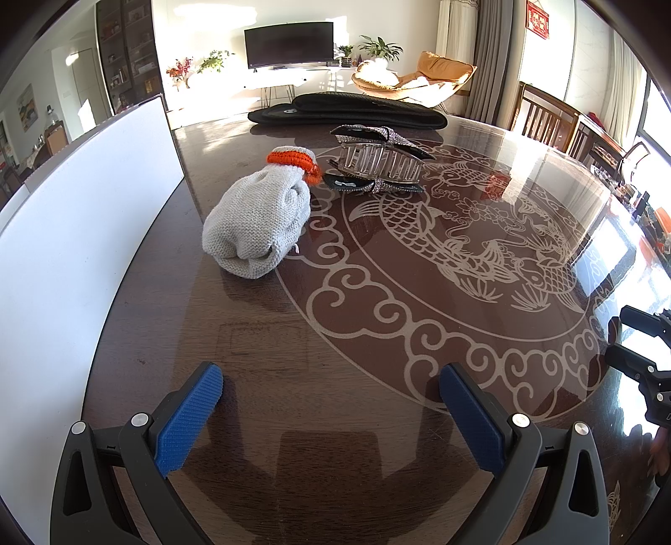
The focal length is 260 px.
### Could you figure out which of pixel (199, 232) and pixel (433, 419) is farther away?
Pixel (199, 232).

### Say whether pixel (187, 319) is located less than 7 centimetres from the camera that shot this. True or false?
False.

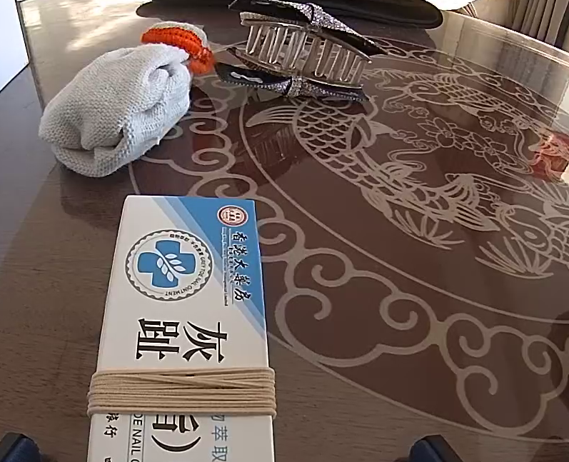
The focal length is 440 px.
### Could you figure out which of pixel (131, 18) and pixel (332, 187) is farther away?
Pixel (131, 18).

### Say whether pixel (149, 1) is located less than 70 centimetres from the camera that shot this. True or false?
True.

